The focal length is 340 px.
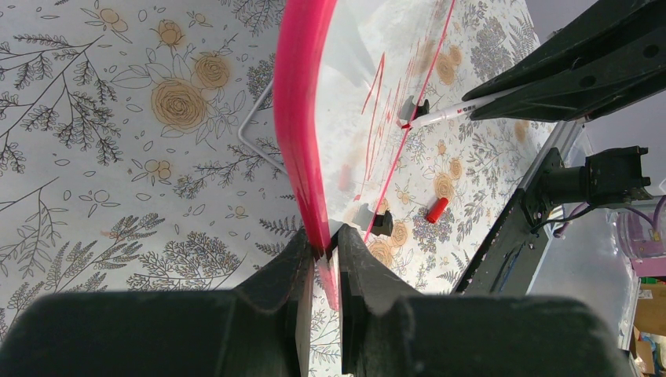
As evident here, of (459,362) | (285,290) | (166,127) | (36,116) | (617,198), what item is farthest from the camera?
(617,198)

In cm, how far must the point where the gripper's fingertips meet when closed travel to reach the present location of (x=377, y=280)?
6.6

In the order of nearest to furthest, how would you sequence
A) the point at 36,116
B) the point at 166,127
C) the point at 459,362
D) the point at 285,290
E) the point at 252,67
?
the point at 459,362 < the point at 285,290 < the point at 36,116 < the point at 166,127 < the point at 252,67

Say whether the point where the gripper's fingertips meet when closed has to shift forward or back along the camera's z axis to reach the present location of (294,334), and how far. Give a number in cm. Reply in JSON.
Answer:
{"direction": "back", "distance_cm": 8.4}

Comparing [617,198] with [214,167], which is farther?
[617,198]

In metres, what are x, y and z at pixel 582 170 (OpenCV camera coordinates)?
(0.416, -0.037, 0.562)

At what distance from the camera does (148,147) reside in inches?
9.36

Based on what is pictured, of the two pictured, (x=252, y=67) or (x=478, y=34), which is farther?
(x=478, y=34)

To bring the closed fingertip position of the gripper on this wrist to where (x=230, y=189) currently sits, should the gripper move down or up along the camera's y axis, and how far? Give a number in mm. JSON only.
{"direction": "up", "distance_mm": 21}

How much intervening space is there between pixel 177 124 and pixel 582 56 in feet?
0.96

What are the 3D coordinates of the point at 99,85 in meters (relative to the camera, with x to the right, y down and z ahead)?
(-0.158, -0.072, 0.224)

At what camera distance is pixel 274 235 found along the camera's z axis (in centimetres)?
28.9

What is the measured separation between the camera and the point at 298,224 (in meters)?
0.30

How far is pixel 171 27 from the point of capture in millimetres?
256

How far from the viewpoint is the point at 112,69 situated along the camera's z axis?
0.752 feet

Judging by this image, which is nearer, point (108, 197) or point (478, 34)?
point (108, 197)

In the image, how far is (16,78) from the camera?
0.20 metres

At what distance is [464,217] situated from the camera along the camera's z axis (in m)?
0.46

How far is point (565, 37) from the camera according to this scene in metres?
0.23

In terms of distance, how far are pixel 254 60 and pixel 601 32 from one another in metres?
0.26

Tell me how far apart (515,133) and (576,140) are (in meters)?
0.30

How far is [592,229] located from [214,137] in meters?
0.85

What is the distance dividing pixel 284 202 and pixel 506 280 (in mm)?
388

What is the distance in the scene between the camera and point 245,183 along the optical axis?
27.8cm

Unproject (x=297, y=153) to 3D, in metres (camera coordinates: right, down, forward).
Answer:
(-0.008, -0.009, 0.075)

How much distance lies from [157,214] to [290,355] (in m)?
0.21

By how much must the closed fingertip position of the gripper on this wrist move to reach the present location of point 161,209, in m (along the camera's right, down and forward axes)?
(-0.121, -0.007, 0.089)
